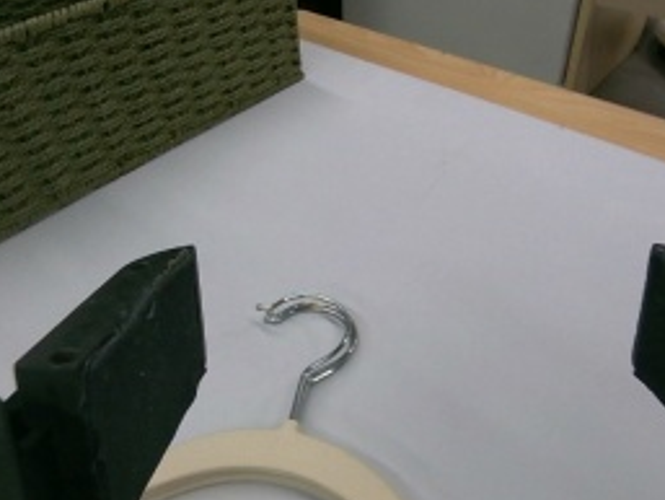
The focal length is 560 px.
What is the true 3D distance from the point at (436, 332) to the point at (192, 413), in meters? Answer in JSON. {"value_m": 0.128}
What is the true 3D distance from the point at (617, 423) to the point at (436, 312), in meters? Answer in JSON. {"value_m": 0.103}
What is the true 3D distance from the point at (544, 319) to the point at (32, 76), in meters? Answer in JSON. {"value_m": 0.329}
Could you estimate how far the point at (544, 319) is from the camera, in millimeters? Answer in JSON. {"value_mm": 296}
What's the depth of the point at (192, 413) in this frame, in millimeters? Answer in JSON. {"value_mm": 276}
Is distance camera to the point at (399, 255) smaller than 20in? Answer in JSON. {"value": true}
